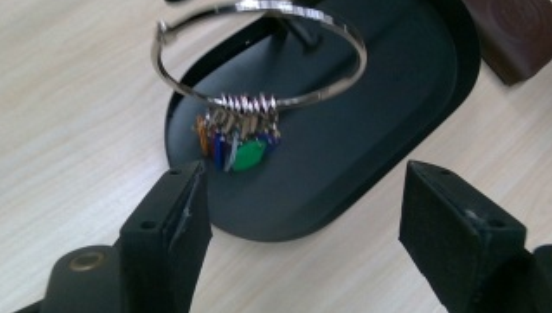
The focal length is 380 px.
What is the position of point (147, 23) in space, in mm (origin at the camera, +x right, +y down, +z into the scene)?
(-101, -105, 297)

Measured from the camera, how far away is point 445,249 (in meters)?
0.082

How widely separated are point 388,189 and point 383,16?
0.519 feet

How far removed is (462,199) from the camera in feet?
0.264

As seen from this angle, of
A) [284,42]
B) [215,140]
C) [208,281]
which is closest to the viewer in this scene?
[215,140]

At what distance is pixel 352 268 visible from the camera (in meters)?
0.295

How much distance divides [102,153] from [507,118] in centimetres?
35.9

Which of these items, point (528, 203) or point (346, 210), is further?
point (528, 203)

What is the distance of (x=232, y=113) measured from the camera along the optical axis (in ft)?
0.706

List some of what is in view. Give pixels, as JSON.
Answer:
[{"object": "large silver key ring", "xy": [262, 56]}]

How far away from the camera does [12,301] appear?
23.8 cm

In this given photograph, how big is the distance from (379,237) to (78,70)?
267 millimetres

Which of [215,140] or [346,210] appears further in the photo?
[346,210]

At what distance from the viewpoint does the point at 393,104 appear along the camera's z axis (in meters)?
0.331

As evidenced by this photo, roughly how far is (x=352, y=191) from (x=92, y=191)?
0.196m

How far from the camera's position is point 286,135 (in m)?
0.303

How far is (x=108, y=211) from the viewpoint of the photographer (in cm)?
26.3

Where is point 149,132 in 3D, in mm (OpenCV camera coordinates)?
(-95, -18, 280)
